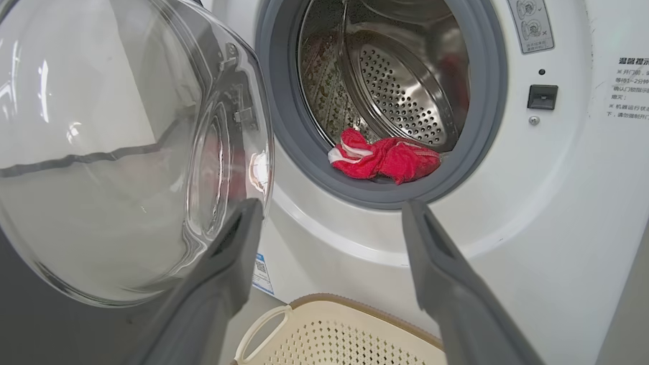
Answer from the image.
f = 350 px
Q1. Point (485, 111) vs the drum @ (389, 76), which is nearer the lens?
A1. Point (485, 111) is the nearer one.

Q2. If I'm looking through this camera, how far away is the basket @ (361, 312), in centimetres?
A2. 53.5 centimetres or so.

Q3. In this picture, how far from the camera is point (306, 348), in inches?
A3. Close to 22.8 inches.

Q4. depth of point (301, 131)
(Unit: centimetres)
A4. Its depth is about 54.3 centimetres.

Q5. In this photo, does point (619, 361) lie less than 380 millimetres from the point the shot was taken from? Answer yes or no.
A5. No.

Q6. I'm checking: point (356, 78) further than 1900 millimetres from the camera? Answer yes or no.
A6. No.

